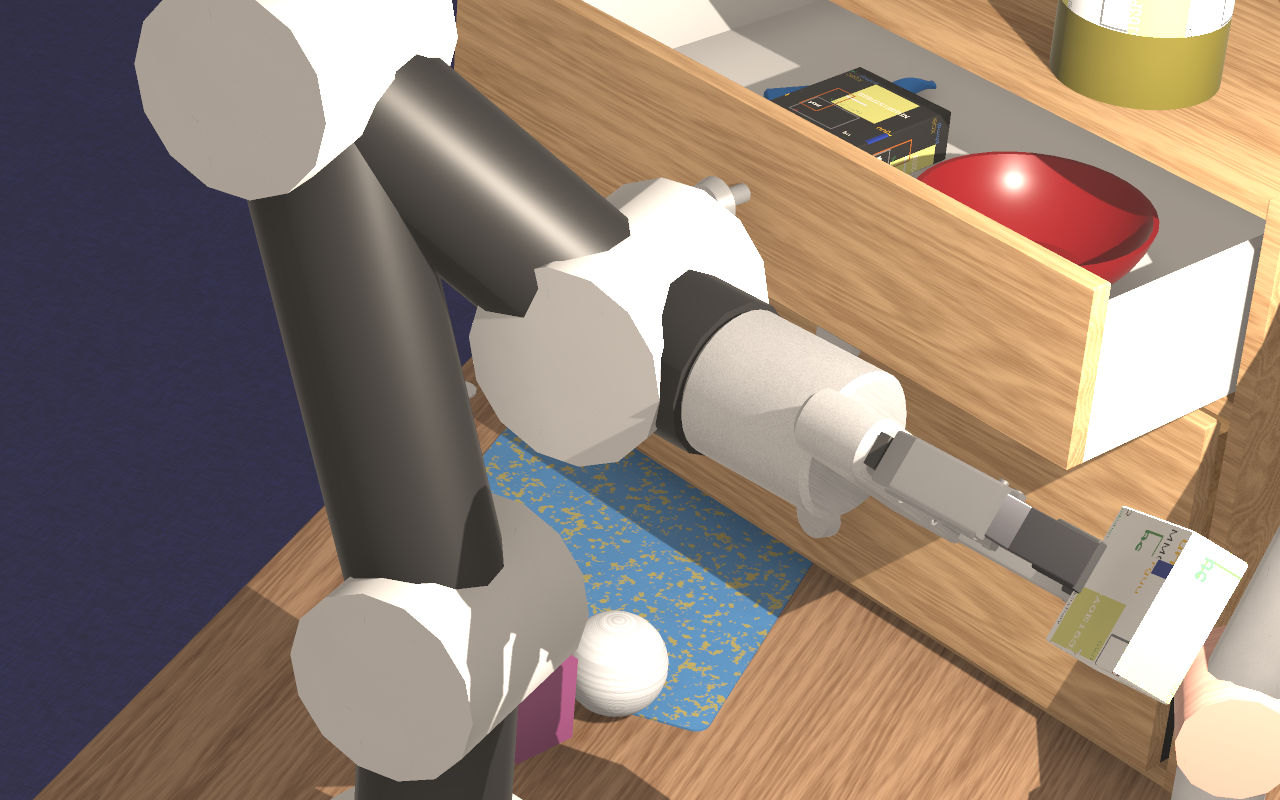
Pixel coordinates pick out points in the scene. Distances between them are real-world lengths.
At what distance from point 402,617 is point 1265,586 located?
394mm

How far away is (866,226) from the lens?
176.0 cm

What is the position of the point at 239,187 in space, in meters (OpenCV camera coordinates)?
(-0.175, -0.093, 1.561)

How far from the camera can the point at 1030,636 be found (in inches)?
75.69

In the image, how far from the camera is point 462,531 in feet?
5.38

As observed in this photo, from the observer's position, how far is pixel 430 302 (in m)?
1.61

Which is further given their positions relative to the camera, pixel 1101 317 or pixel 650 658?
pixel 650 658

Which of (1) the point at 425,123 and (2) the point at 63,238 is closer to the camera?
(1) the point at 425,123

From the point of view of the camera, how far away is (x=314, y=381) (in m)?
1.61

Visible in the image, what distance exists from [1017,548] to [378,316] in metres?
0.32

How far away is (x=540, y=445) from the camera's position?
1643 millimetres

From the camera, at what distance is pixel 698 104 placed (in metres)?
1.83

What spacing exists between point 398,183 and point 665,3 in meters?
0.51

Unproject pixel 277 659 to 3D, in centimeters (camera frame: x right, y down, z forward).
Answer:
(-19.7, 14.1, 194.4)

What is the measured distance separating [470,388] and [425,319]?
1.952 feet

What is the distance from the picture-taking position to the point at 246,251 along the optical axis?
3.67 metres

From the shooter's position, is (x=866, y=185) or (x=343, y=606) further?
(x=866, y=185)
